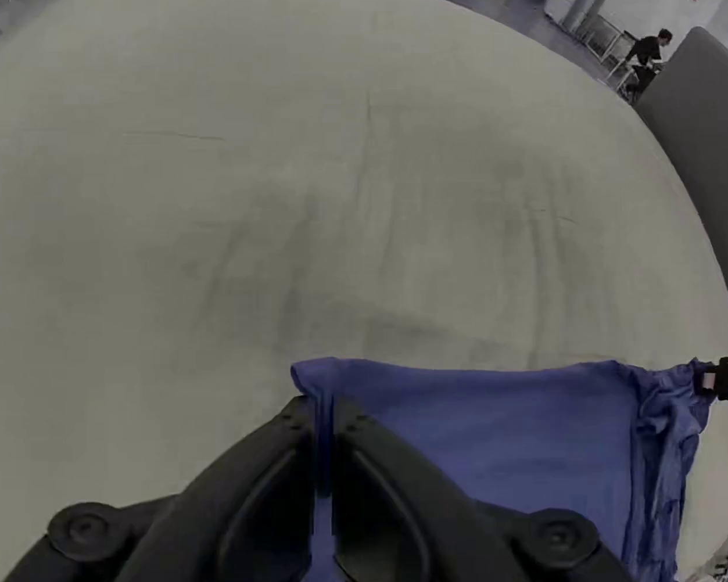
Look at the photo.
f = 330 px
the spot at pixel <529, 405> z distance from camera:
8.1 inches
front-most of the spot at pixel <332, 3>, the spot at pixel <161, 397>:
the spot at pixel <161, 397>
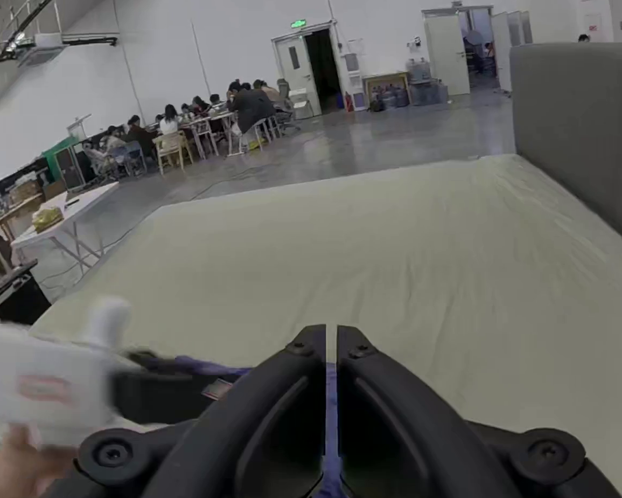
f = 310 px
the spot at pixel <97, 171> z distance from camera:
236.6 inches
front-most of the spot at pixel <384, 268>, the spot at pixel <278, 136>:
the spot at pixel <384, 268>
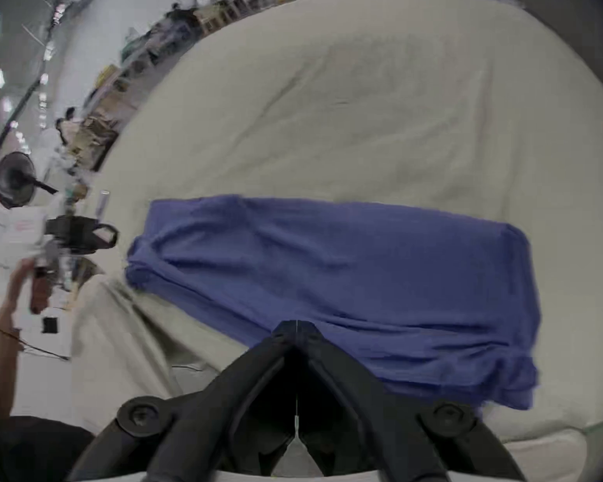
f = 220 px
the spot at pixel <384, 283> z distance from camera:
8.2 inches
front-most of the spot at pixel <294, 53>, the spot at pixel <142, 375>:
the spot at pixel <142, 375>
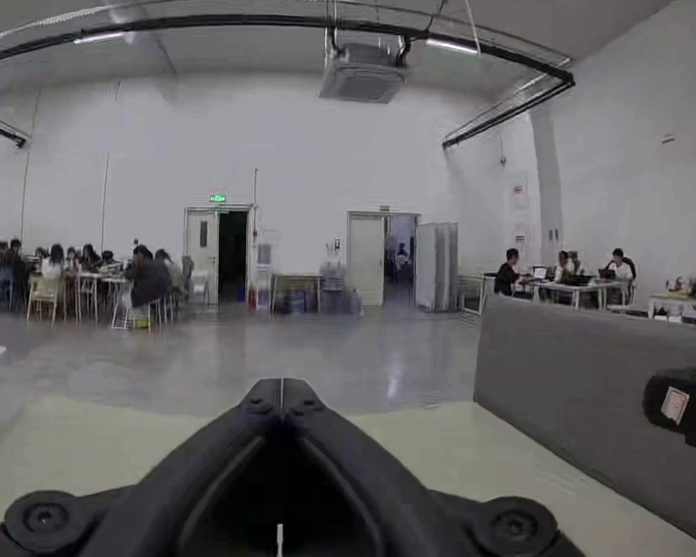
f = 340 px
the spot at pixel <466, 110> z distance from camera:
320.3 inches
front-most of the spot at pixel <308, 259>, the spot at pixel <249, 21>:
the spot at pixel <249, 21>
